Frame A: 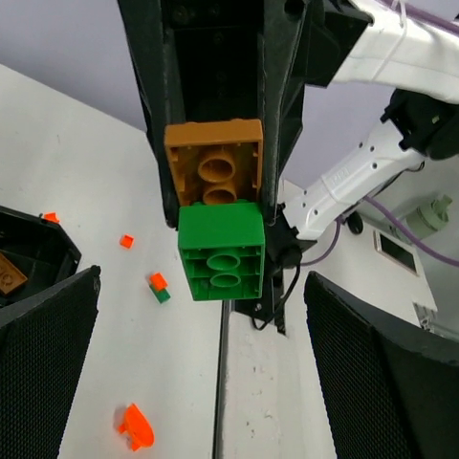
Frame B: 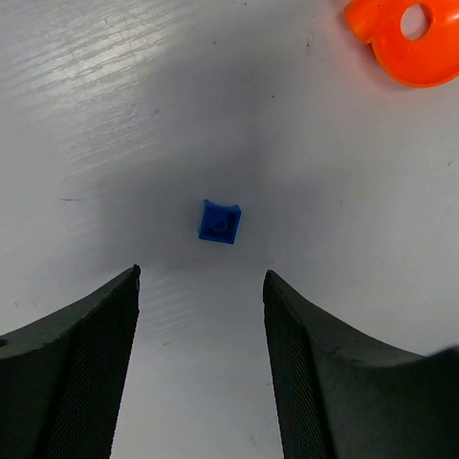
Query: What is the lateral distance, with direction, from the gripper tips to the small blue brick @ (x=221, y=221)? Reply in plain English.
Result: 0.8 cm to the right, more or less.
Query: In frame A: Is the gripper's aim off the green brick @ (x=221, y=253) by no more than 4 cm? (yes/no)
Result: Yes
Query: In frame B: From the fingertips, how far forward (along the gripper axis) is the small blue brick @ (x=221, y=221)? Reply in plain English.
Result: About 2.9 cm along the axis.
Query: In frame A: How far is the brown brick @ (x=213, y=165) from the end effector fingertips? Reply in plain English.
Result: Roughly 4.4 cm.
